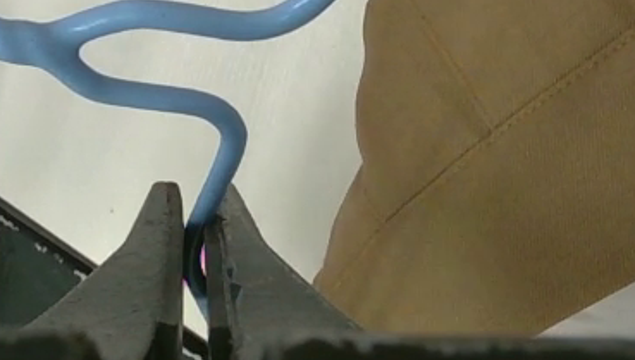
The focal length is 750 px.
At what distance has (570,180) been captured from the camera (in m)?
0.178

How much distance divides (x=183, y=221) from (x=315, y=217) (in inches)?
8.86

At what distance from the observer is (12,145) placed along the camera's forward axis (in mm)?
429

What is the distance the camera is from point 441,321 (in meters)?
0.192

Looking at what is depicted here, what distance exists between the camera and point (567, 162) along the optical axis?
17.8 cm

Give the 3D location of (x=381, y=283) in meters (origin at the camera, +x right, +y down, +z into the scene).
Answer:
(0.015, 0.026, 0.201)

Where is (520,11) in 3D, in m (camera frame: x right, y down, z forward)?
(0.046, -0.040, 0.179)

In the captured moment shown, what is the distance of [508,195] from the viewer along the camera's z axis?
184mm

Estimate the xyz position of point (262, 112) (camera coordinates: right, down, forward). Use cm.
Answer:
(-2.7, -3.2, 34.8)

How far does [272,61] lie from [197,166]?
67 mm

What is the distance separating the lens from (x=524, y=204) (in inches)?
7.20

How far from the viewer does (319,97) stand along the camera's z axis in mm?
334

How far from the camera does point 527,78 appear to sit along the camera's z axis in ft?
0.593

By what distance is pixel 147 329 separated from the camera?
0.248ft

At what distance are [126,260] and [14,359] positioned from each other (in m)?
0.067

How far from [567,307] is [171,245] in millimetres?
109

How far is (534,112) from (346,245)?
62 millimetres
